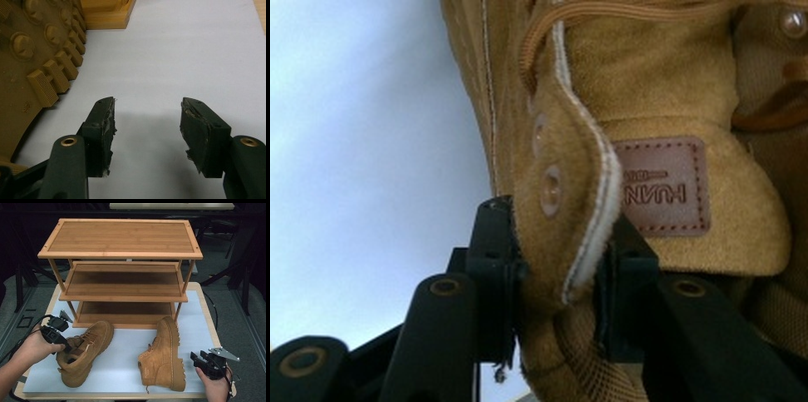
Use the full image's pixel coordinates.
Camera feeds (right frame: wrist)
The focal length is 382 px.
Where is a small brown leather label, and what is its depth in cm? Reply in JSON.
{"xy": [663, 186], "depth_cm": 9.4}
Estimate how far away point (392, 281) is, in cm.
22.1
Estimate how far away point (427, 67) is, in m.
0.202
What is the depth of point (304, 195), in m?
0.208
